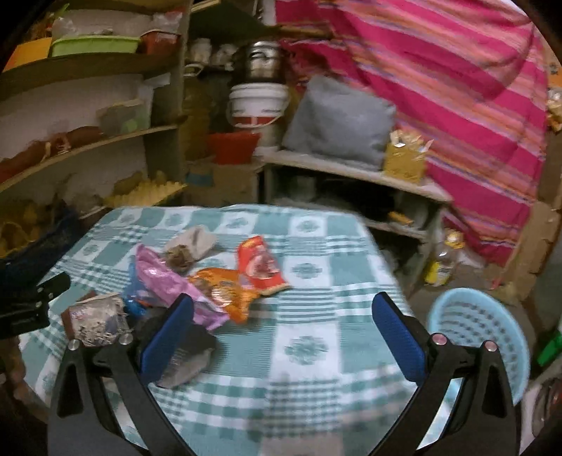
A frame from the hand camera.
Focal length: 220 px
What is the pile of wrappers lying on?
A table with a checked cloth
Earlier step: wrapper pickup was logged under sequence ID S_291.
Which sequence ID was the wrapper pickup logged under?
The wrapper pickup was logged under S_291.
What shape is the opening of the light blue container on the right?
Its opening is round.
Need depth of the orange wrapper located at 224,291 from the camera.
29.1 cm.
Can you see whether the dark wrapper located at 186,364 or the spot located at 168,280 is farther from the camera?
The spot located at 168,280.
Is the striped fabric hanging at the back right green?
No, the striped fabric hanging there is mostly pink-red.
